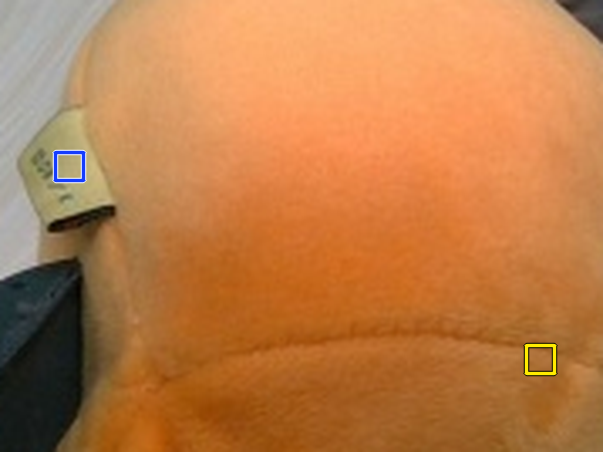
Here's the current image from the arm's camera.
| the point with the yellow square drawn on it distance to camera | 7.3 cm. |
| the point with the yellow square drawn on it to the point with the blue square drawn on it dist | 5.4 cm. |
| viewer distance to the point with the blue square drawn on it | 8.1 cm. |
